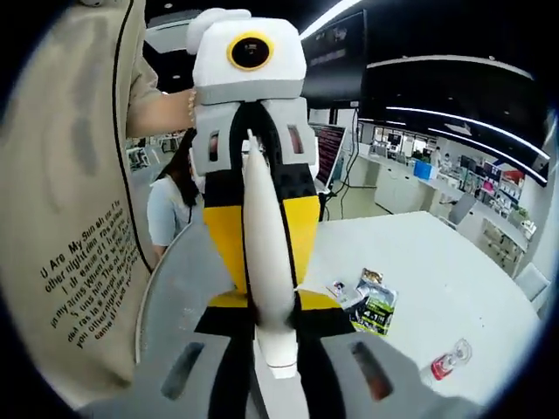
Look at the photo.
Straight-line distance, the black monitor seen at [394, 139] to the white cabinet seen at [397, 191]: 3.213 metres.
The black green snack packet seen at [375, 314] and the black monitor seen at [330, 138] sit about 0.591 metres from each other.
